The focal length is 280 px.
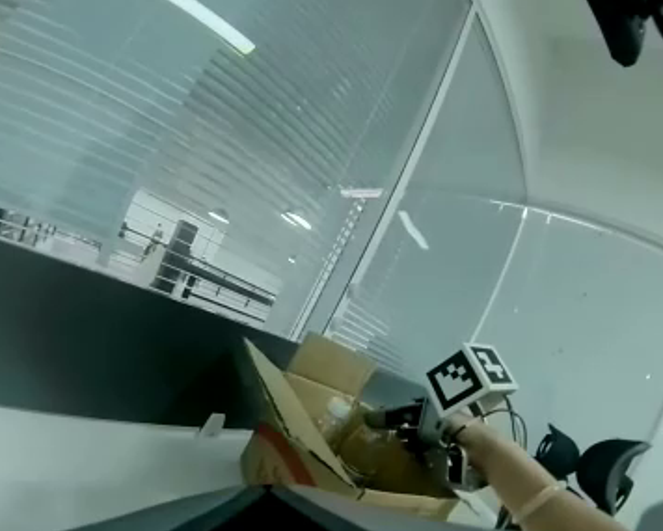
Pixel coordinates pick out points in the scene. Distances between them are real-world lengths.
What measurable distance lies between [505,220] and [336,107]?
1.328 metres

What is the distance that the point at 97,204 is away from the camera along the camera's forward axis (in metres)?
0.351

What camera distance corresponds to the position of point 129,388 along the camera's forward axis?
348 mm

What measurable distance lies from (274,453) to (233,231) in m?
0.401

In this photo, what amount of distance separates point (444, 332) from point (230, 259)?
1107 millimetres

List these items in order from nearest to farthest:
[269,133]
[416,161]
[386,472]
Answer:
[386,472], [269,133], [416,161]

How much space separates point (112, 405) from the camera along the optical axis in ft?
1.075

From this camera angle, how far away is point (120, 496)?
0.693 feet

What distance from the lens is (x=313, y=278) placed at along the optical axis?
0.687 metres

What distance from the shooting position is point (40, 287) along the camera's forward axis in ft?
0.802

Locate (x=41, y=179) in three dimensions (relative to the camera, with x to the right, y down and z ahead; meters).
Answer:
(-0.396, -0.157, 0.282)

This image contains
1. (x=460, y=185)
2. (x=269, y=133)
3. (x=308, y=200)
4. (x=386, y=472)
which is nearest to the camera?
(x=386, y=472)

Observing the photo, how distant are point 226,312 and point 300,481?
36.4 centimetres

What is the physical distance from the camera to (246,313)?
572 mm

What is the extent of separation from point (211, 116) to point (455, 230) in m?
0.947

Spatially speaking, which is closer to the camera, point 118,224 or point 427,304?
point 118,224

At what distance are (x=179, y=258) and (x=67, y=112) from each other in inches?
11.65

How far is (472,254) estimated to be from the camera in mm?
1295

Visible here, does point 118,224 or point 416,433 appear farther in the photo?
point 118,224

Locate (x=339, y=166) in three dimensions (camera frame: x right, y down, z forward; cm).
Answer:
(2.3, -22.4, 66.1)

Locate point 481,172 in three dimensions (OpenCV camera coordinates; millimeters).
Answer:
(626, -404, 1184)

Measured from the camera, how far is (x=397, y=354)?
1.044 m

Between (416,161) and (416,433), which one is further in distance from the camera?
(416,161)
